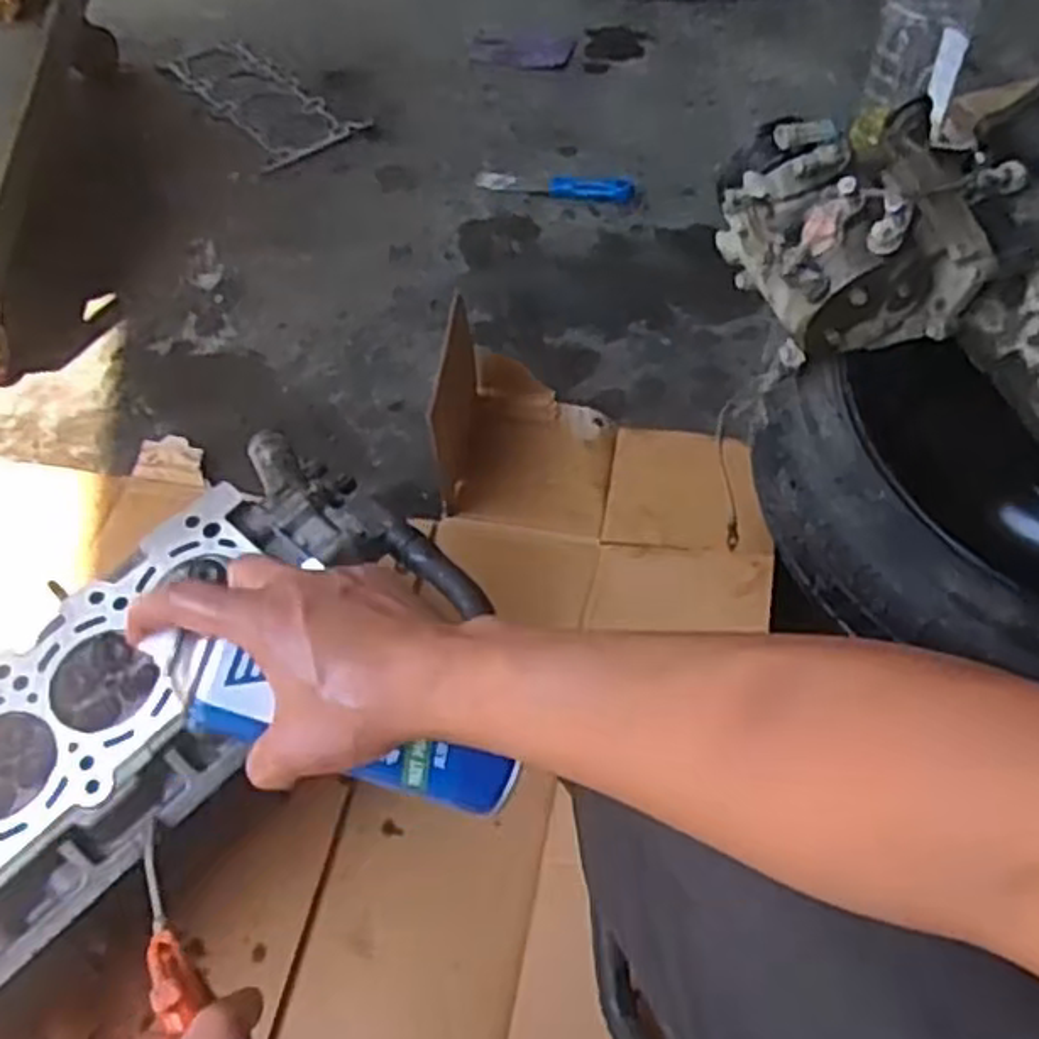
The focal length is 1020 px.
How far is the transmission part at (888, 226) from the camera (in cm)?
88.0
